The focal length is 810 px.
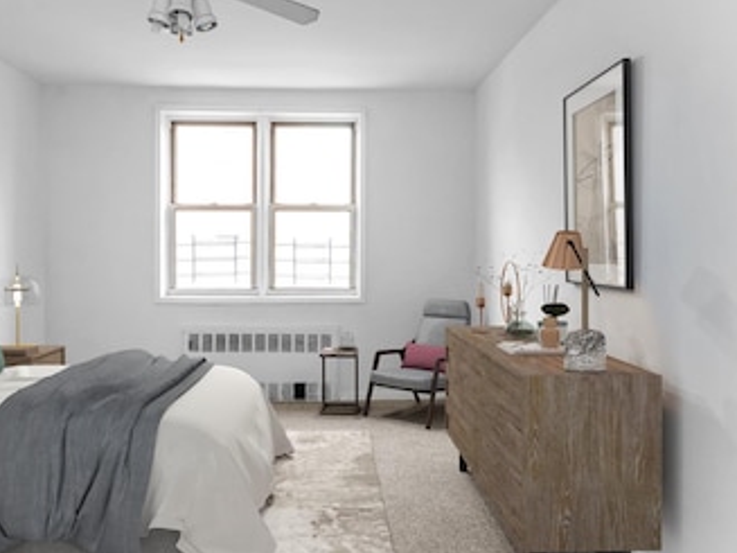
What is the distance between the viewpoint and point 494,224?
20.2 feet

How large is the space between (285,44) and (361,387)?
2.96 m

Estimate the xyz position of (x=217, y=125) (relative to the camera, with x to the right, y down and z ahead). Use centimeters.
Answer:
(-129, -129, 689)

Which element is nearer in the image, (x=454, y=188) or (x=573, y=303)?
(x=573, y=303)

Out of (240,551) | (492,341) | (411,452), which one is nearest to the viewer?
(240,551)

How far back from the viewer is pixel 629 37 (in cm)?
340

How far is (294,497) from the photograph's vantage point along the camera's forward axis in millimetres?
4102

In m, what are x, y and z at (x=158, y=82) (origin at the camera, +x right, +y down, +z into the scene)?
(-1.69, -1.57, 6.50)

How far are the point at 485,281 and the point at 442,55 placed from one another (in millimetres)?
1830

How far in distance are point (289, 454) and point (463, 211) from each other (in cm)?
293

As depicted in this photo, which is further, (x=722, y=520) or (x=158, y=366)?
(x=158, y=366)

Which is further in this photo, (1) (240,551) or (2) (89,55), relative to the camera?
(2) (89,55)

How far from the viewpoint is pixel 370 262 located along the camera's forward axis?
690 cm

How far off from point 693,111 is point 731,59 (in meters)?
0.28

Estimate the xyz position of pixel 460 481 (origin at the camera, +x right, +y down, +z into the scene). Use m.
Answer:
(0.51, 1.14, 4.50)

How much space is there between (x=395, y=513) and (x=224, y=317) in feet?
10.8

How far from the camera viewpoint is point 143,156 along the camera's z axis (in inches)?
265

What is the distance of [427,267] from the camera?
694 centimetres

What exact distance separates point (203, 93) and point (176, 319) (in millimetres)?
1910

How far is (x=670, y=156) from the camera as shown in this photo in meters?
3.01

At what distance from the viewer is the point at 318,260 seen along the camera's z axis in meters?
7.00

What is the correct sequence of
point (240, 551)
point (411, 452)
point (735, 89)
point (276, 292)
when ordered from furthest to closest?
point (276, 292) > point (411, 452) > point (240, 551) > point (735, 89)

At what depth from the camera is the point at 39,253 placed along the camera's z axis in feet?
21.5
